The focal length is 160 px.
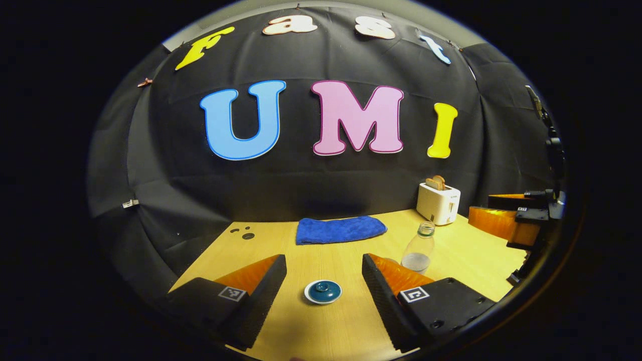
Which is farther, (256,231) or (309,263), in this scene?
(256,231)

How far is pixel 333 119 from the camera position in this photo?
1.651 feet

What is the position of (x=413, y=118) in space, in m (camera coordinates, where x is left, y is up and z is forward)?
(-0.375, 0.318, 0.517)

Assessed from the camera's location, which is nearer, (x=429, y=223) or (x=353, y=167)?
(x=429, y=223)

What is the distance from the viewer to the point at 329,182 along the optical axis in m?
0.608

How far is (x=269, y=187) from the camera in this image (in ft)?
1.968

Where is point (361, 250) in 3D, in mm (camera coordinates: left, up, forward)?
(-136, -237, 477)

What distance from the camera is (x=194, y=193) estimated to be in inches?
22.29

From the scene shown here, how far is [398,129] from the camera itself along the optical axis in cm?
53.0

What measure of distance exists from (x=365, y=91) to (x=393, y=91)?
0.388 feet

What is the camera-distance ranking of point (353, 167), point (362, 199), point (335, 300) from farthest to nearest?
point (362, 199) → point (353, 167) → point (335, 300)

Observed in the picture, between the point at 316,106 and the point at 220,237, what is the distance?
2.335 ft

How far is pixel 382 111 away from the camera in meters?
0.498

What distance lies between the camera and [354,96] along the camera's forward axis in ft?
1.557

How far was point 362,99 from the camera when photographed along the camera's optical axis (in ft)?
1.579

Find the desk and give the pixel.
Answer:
[346,321]

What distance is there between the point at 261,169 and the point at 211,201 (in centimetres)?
31.5

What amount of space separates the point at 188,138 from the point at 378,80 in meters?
0.792
